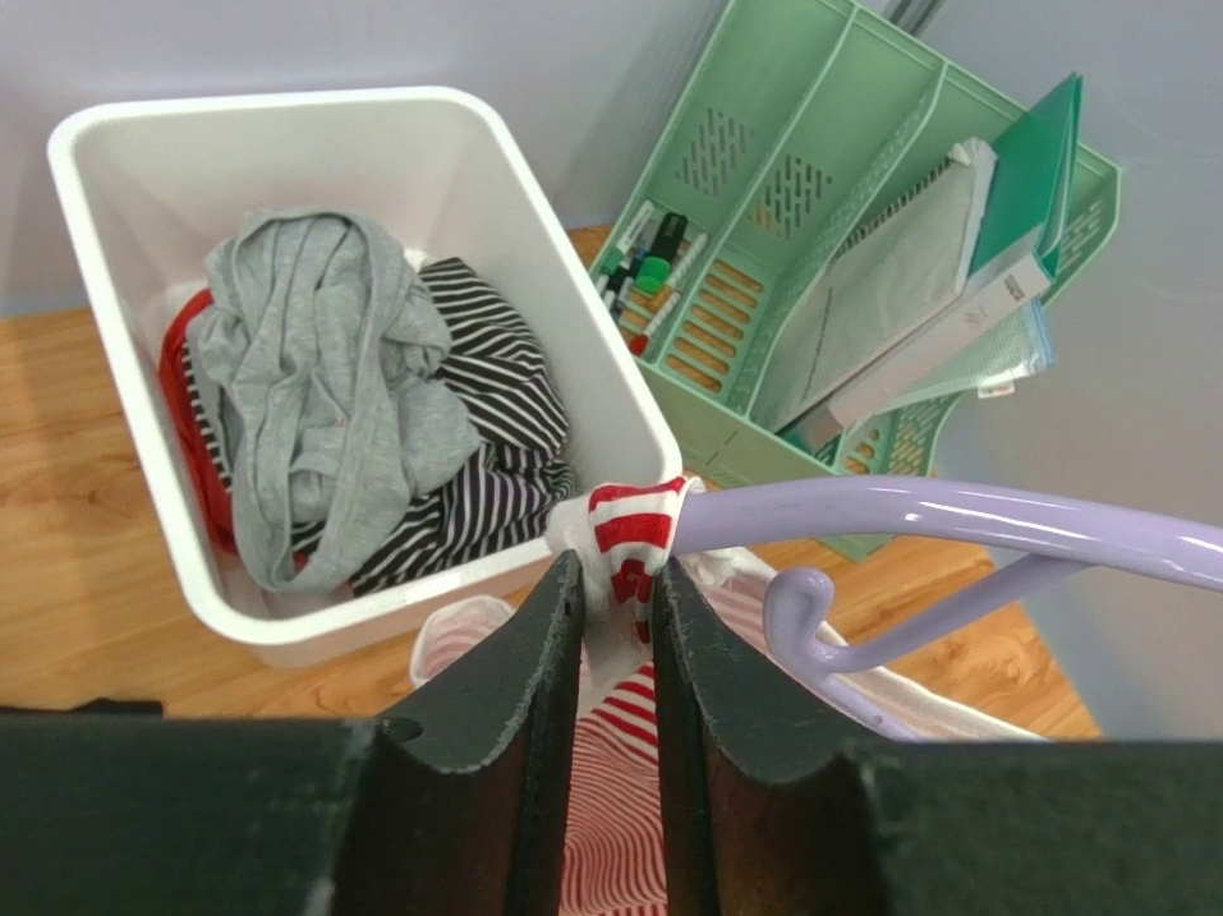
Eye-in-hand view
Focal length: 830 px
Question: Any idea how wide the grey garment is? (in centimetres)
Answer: The real width of the grey garment is roughly 12.9 centimetres.

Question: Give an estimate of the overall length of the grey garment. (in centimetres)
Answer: The physical length of the grey garment comes to roughly 20.5 centimetres.

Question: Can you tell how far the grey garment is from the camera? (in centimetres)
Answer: In camera coordinates, the grey garment has a depth of 47.0 centimetres.

